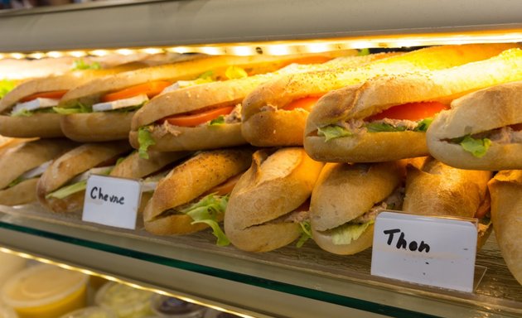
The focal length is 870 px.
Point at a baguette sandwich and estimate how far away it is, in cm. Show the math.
Pixel: (140, 87)
Edges: (60, 122), (296, 57)
Apparent span = √((296 − 60)² + (122 − 57)²) = 245 px
Real span ≈ 26.0 cm
Depth = focal length × real span / apparent span = 870 × 26.0 / 245 = 92.3 cm
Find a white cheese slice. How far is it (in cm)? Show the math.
Pixel: (120, 103)
Edges: (93, 108), (147, 98)
Apparent span = √((147 − 93)² + (108 − 98)²) = 55 px
Real span ≈ 5.8 cm
Depth = focal length × real span / apparent span = 870 × 5.8 / 55 = 91.7 cm
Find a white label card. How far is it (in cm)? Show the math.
Pixel: (425, 250)
Edges: (374, 240), (474, 259)
Apparent span = √((474 − 374)² + (259 − 240)²) = 102 px
Real span ≈ 7.5 cm
Depth = focal length × real span / apparent span = 870 × 7.5 / 102 = 64.0 cm
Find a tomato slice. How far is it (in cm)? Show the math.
Pixel: (411, 111)
Edges: (367, 118), (447, 107)
Apparent span = √((447 − 367)² + (118 − 107)²) = 81 px
Real span ≈ 6.6 cm
Depth = focal length × real span / apparent span = 870 × 6.6 / 81 = 70.9 cm
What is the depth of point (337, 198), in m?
0.69
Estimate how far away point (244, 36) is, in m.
0.71
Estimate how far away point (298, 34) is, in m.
0.68
